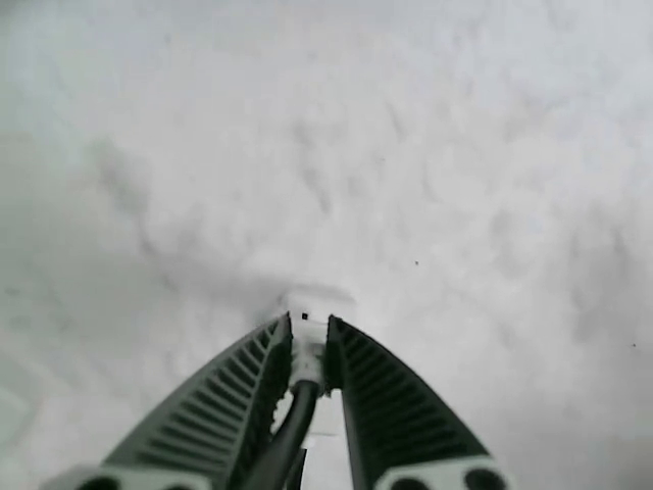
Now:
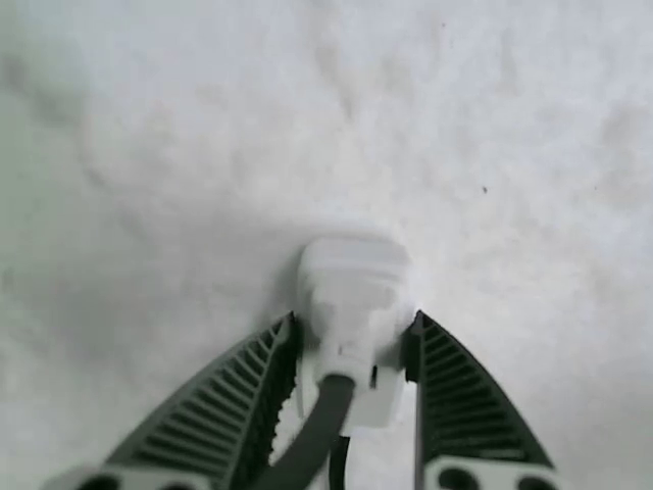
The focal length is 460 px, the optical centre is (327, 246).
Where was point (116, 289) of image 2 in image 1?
[150, 330]
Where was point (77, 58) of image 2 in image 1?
[149, 170]
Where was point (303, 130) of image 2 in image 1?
[294, 219]
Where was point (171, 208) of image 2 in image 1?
[199, 270]
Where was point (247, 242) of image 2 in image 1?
[251, 296]
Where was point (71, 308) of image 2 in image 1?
[113, 345]
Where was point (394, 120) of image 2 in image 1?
[354, 215]
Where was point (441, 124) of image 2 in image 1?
[385, 218]
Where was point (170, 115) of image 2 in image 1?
[206, 207]
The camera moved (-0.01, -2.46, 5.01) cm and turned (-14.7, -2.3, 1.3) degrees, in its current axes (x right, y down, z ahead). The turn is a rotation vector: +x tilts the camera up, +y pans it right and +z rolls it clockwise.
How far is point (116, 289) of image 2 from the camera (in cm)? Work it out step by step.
Match in image 1: (150, 330)
Lens distortion: small
With the camera's turn undone = (150, 330) rotated by (14.7, 2.3, -1.3) degrees = (174, 214)
Shift in y = 214 - 289 = -75 px
Pixels from centre = 214 - 246 = -32 px
Depth = (focal length · move down - pixels from centre · move ahead) / shift = (460 · (-2.46) - (-32) · 5.01) / (-75) = (-1131.6 - (-160.32)) / (-75) = -971.28 / (-75) = 13.0 cm
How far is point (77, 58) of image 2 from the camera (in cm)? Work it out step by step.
Match in image 1: (149, 170)
Lens distortion: small
With the camera's turn undone = (149, 170) rotated by (14.7, 2.3, -1.3) degrees = (154, 47)
Shift in x = 154 - 77 = 77 px
Pixels from centre = 154 - 327 = -173 px
Depth = (focal length · move right - pixels from centre · move ahead) / shift = (460 · (-0.01) - (-173) · 5.01) / 77 = (-4.6 - (-866.73)) / 77 = 862.13 / 77 = 11.2 cm
